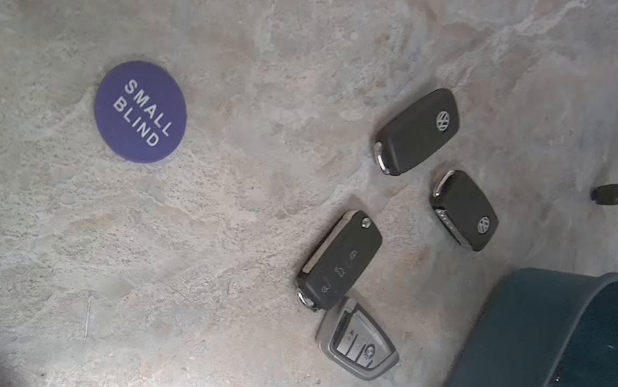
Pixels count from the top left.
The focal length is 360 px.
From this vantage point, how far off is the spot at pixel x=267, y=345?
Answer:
9.1 inches
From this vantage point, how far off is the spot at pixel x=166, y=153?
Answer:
7.1 inches
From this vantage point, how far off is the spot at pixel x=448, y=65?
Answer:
11.6 inches
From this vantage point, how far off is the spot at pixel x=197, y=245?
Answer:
7.8 inches
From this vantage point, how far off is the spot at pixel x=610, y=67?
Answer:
16.0 inches
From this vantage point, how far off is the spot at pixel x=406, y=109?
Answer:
10.4 inches
